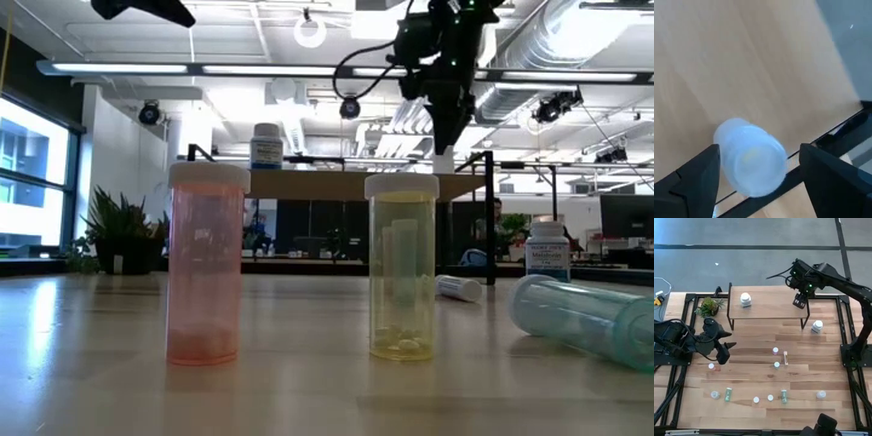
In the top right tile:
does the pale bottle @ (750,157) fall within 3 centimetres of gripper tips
yes

